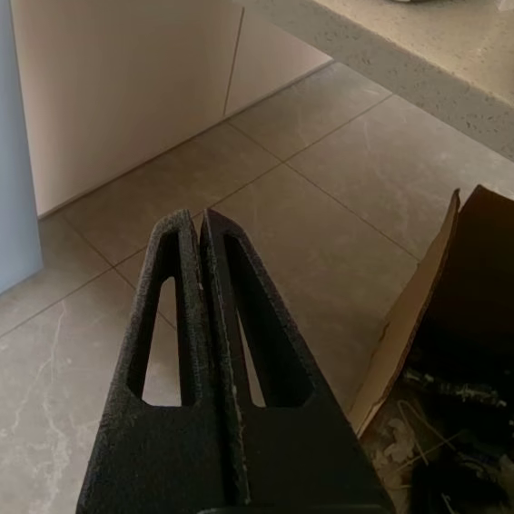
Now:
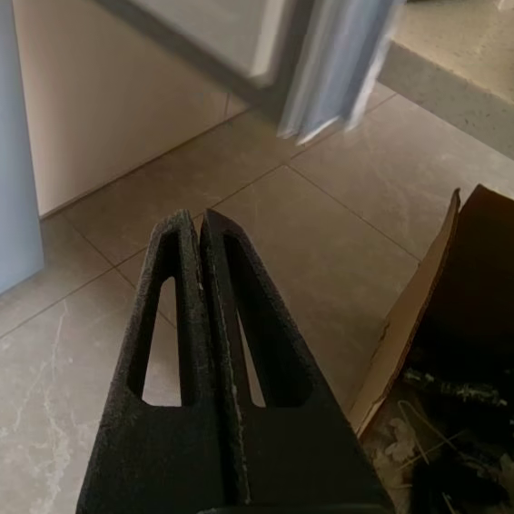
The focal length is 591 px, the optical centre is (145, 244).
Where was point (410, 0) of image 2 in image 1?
[411, 1]
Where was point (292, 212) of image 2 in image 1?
[291, 211]
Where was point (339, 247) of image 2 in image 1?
[338, 247]
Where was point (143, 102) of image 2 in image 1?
[142, 101]
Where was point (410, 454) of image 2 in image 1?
[409, 455]
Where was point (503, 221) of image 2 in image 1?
[503, 221]
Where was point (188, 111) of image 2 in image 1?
[187, 110]
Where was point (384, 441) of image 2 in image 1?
[383, 442]
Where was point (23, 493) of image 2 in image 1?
[21, 494]
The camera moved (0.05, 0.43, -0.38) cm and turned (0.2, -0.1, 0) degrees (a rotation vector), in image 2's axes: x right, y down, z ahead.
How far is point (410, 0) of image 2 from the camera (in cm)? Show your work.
Same point in image 1: (411, 1)
Lens distortion: small
Corrected for the turn = (411, 1) rotated by (-0.2, 0.1, 0) degrees = (412, 3)
Parallax in y = 3 - 0 = 3 px, too small to triangulate
Estimated depth ≈ 53.4 cm
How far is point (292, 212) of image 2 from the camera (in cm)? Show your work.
Same point in image 1: (291, 211)
Lens distortion: small
Corrected for the turn = (291, 211) rotated by (-0.2, 0.1, 0) degrees = (292, 213)
Parallax in y = 213 - 212 = 1 px, too small to triangulate
Estimated depth ≈ 155.4 cm
